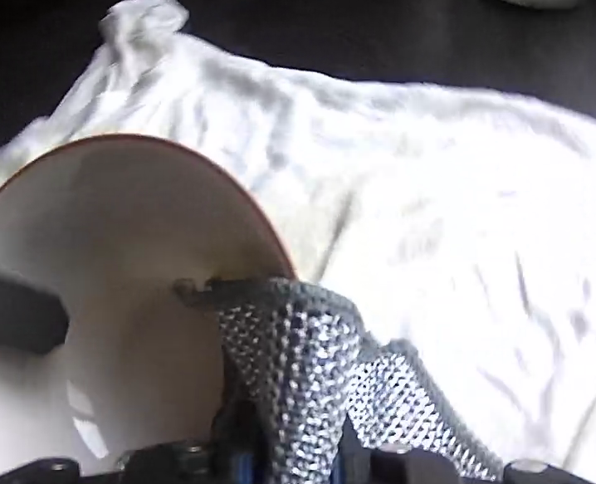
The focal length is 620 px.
For point [357, 483] and point [34, 132], which is farther from the camera?
Options: point [34, 132] | point [357, 483]
point [34, 132]
distance from point [262, 139] to point [34, 132]?
Options: 1 inch | 2 inches | 3 inches | 5 inches
5 inches
In the actual world, point [373, 111] is how far from point [525, 224]?
Options: 4 inches | 6 inches | 2 inches | 1 inch
4 inches
Is point [305, 49] nearer the camera than point [498, 178] is?
Options: Yes | No
No
Identify whichever of point [525, 224] and point [373, 111] lies farther from the camera.
Options: point [373, 111] | point [525, 224]
point [373, 111]
